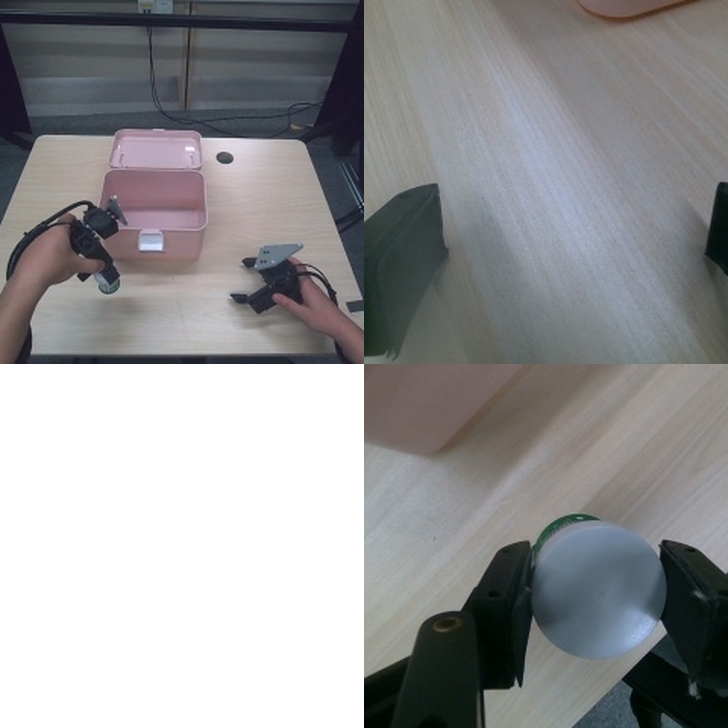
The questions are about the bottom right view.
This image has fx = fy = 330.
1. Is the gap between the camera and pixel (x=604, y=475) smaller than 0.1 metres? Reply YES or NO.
NO.
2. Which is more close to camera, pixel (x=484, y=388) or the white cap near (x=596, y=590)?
The white cap near (x=596, y=590).
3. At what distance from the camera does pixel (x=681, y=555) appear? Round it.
0.09 metres.
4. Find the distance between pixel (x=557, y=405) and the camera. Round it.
0.20 metres.
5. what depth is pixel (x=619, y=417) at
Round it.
0.20 metres.
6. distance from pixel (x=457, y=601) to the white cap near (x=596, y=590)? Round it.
0.14 metres.
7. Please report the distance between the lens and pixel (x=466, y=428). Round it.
0.20 metres.
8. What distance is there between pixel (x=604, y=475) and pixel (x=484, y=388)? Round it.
0.09 metres.
